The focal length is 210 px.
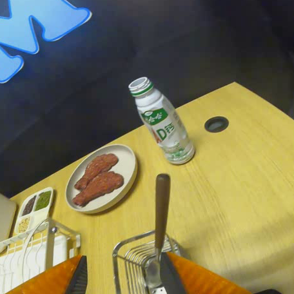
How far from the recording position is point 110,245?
0.33 m

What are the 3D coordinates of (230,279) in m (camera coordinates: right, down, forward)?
(0.112, 0.184, 0.201)

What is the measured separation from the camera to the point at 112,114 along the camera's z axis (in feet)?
2.06

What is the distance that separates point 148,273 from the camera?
0.25m

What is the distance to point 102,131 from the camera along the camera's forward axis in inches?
25.84

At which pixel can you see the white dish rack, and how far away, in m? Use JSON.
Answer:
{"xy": [20, 256], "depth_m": 0.386}

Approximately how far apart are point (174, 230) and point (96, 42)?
21.24 inches

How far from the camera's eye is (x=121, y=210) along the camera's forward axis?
0.39 meters

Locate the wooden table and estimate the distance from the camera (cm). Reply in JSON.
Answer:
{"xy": [272, 204], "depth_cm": 25.8}

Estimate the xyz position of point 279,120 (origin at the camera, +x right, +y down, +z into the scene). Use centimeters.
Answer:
(28.2, -7.5, 38.4)

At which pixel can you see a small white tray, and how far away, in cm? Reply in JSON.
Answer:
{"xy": [35, 207], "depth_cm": 52.1}

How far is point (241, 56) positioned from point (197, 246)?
609 mm

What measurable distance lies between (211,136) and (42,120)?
0.49 m

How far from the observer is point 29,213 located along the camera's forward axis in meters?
0.51

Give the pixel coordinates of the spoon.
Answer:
(160, 224)

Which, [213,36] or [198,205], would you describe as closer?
[198,205]

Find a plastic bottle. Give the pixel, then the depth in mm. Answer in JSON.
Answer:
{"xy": [164, 122], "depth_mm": 344}

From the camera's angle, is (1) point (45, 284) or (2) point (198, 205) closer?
(1) point (45, 284)

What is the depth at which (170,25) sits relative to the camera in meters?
0.49

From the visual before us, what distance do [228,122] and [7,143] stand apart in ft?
2.21

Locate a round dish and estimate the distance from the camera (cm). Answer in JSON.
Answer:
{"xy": [127, 162], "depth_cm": 49.0}

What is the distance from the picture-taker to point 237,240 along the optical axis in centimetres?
24.3
